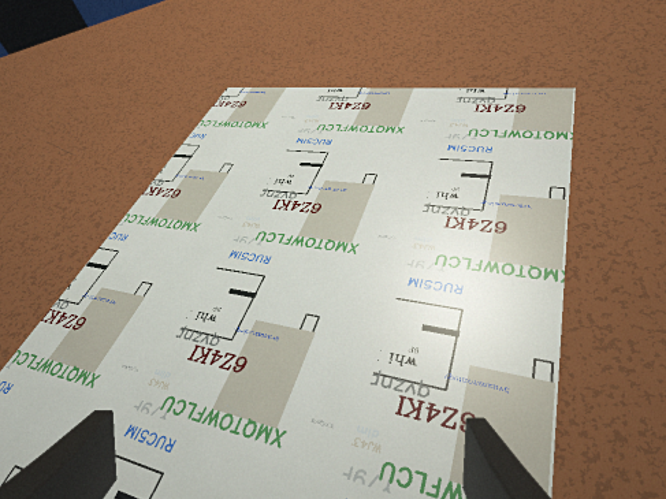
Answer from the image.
Q: Quick one: depth of the spot at pixel (367, 357)?
a. 307 millimetres
b. 177 millimetres
A: b
Q: which is deeper the spot at pixel (112, 491) or the spot at pixel (380, 54)
a. the spot at pixel (112, 491)
b. the spot at pixel (380, 54)
A: b
Q: What distance is the spot at pixel (516, 410) from the camera at?
a. 99 millimetres
b. 382 millimetres
c. 155 millimetres
d. 243 millimetres
A: c
Q: Between the spot at pixel (477, 237) and the spot at pixel (380, 54), what's the distance?
a. 366 millimetres
b. 168 millimetres
c. 77 millimetres
A: b
Q: I'm trying to tell which is farther from the camera, the spot at pixel (445, 462) or the spot at pixel (477, 237).
a. the spot at pixel (445, 462)
b. the spot at pixel (477, 237)
A: b
Q: the depth at the spot at pixel (298, 380)?
a. 176 millimetres
b. 836 millimetres
c. 384 millimetres
d. 1820 millimetres
A: a
Q: Straight-line distance, the spot at pixel (445, 462) to the spot at pixel (298, 380)?
a. 84 millimetres
b. 55 millimetres
c. 36 millimetres
A: b
